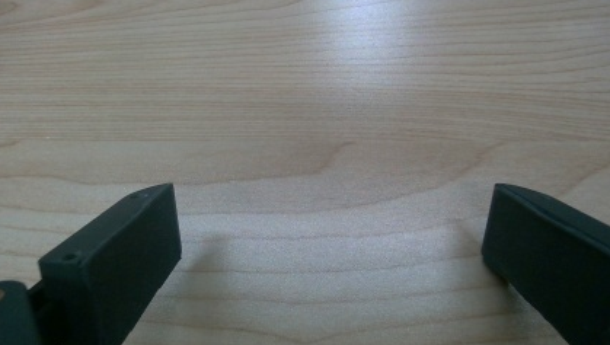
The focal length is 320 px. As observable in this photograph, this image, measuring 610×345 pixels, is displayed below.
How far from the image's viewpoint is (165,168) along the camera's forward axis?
4.68 inches

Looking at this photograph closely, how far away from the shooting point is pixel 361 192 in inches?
4.27

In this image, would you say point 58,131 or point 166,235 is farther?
point 58,131

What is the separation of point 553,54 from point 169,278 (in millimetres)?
173

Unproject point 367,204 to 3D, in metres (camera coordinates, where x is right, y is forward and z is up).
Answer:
(0.021, 0.107, -0.011)

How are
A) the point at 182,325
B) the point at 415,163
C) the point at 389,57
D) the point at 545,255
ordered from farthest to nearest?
the point at 389,57 > the point at 415,163 > the point at 182,325 > the point at 545,255

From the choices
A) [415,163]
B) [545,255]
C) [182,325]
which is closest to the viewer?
[545,255]

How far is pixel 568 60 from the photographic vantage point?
132 mm

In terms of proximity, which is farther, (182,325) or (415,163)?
(415,163)

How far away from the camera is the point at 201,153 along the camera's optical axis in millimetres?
121

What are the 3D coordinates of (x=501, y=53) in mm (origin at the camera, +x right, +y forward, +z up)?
(85, 136, 52)

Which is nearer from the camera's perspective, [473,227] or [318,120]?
[473,227]

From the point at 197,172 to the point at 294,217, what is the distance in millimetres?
41

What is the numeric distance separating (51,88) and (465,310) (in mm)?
189

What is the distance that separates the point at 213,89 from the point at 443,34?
0.106 meters

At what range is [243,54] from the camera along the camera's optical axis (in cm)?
14.6

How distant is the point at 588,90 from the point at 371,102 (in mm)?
84

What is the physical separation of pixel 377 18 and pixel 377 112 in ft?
0.190

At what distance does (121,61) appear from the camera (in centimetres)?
14.9

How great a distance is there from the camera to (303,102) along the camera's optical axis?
0.425 feet

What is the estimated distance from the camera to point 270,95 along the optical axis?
132 millimetres

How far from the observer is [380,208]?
0.105m

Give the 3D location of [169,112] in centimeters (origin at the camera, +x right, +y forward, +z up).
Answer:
(-5.7, 13.2, 2.5)
